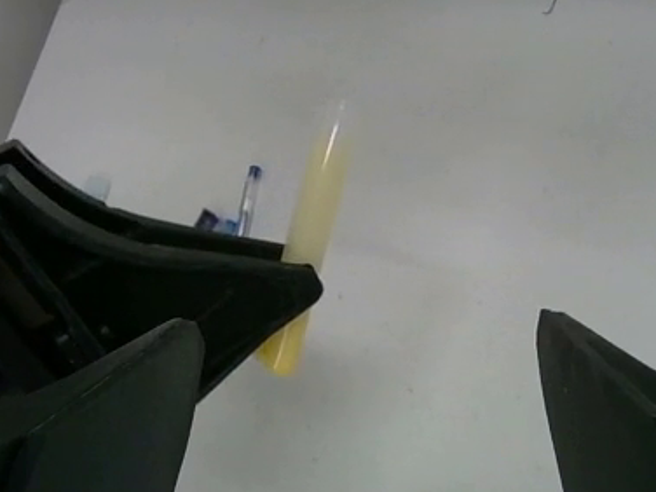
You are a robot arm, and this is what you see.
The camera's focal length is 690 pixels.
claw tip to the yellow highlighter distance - 0.139 metres.
